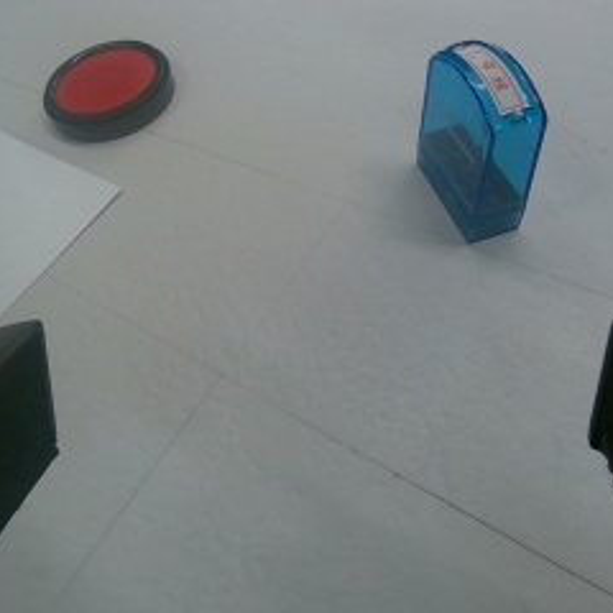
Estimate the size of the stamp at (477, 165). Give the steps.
Real size ≈ 6.7 cm
Edge pixels: (467, 241), (493, 46)
Size in the image = √((493 − 467)² + (241 − 46)²) = 197 px
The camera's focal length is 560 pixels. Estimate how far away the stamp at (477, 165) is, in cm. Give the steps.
Depth = focal length × real size / size in the image = 560 × 6.7 / 197 = 19.0 cm
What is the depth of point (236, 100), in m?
0.283
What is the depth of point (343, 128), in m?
0.259
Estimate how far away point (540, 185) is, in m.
0.223
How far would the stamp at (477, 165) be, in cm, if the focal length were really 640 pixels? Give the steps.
Depth = focal length × real size / size in the image = 640 × 6.7 / 197 = 21.8 cm
